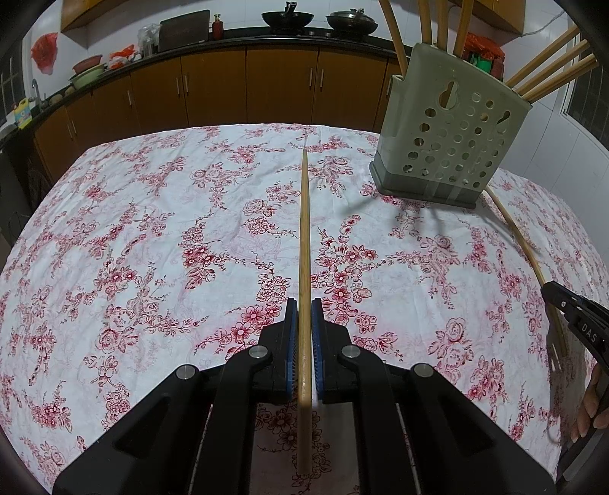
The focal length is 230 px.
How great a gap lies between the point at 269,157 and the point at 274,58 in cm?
113.4

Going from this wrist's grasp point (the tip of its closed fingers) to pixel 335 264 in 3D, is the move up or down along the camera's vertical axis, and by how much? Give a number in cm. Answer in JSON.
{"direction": "up", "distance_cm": 2.3}

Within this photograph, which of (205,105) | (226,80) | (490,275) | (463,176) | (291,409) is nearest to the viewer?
(291,409)

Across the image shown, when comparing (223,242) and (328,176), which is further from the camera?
(328,176)

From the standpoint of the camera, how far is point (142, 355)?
101 mm

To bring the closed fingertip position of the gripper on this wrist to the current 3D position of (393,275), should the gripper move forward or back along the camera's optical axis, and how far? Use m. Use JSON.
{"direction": "forward", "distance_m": 0.021}

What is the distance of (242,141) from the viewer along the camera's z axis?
0.840 feet

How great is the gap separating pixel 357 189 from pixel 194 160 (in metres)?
0.175

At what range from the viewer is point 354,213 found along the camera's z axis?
7.43 inches

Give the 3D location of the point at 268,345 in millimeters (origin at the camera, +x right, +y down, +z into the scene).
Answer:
(-14, 38, 85)

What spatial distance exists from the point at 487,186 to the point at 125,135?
188.5cm

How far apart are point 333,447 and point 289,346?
6.3 centimetres

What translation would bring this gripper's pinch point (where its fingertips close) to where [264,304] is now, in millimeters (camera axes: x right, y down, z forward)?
(-23, -2, 1)

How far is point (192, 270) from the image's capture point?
14.1cm

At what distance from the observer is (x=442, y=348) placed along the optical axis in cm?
11.8

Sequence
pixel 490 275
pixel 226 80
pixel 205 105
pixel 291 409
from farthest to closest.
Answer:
pixel 205 105
pixel 226 80
pixel 490 275
pixel 291 409

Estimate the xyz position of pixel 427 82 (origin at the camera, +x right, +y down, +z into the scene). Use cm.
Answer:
(8.9, -11.9, 12.0)

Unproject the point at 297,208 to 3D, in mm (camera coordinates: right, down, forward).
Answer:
(-5, -31, 185)

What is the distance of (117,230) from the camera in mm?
156

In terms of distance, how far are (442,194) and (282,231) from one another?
0.550ft

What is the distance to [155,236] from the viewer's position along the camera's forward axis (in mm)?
156

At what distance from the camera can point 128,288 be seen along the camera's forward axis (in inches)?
4.95

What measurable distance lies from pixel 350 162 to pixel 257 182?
4.12 inches

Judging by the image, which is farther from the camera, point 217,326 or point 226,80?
point 226,80

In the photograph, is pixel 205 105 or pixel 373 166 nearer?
pixel 373 166

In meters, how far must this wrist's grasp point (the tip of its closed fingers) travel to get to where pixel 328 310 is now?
0.015

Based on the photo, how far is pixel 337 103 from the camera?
1147 millimetres
